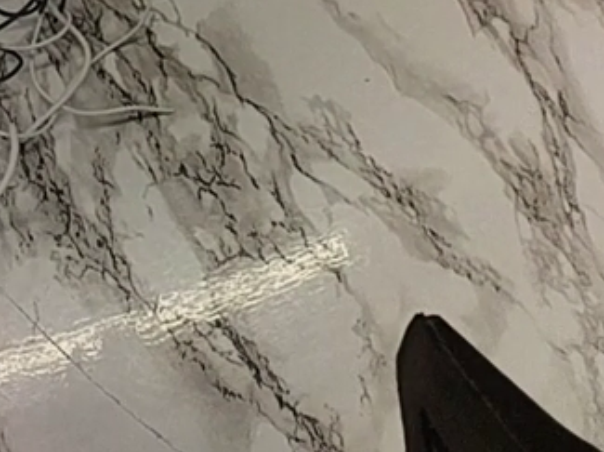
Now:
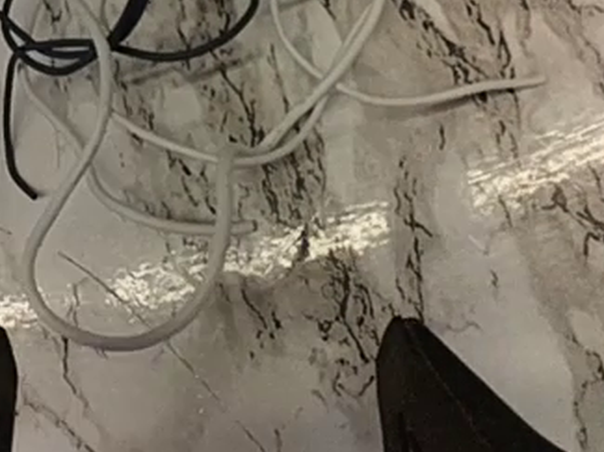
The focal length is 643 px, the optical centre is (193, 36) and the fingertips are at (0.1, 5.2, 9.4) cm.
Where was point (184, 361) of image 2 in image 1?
out of view
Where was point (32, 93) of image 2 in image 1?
out of view
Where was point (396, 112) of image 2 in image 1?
[94, 123]
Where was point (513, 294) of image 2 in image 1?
[161, 219]
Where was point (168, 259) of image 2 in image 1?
out of view
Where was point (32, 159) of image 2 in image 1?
out of view
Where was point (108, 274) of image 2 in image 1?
out of view
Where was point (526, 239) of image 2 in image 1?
[166, 190]
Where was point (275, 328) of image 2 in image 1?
[30, 240]
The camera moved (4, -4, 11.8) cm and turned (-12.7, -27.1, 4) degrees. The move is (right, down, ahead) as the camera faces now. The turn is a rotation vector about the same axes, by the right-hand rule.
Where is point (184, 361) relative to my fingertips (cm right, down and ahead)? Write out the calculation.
Same point in image 1: out of view, so can't triangulate
Estimated depth ≈ 13.6 cm
Right of the camera ≈ -0.2 cm
Down from the camera ≈ 7.5 cm
From the fingertips = (right, down, depth) - fingertips = (-0.2, 7.5, 13.6) - (0.1, 5.2, 9.4) = (-0.3, 2.3, 4.2) cm
Between the fingers? no
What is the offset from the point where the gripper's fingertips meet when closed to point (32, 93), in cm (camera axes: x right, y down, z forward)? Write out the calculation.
Same point in image 1: out of view, so can't triangulate
Estimated depth ≈ 16.7 cm
Right of the camera = (x - centre x) * depth / focal length = (32 - 193) * 16.7 / 643 = -4.2 cm
Down from the camera = (y - centre y) * depth / focal length = (93 - 36) * 16.7 / 643 = 1.5 cm
From the fingertips = (right, down, depth) - fingertips = (-4.2, 1.5, 16.7) - (0.1, 5.2, 9.4) = (-4.3, -3.7, 7.3) cm
Between the fingers? no
